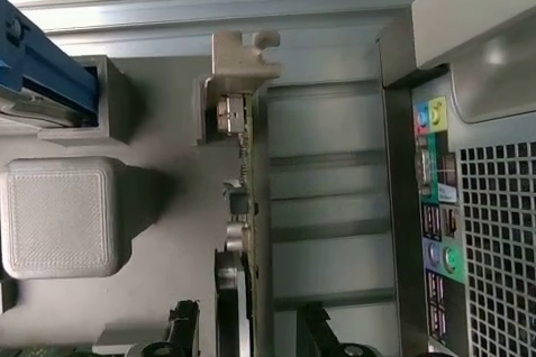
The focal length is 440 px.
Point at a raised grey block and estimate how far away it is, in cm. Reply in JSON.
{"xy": [61, 217], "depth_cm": 10.3}
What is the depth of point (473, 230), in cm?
18.7
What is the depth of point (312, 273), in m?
0.251
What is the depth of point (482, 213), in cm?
18.1
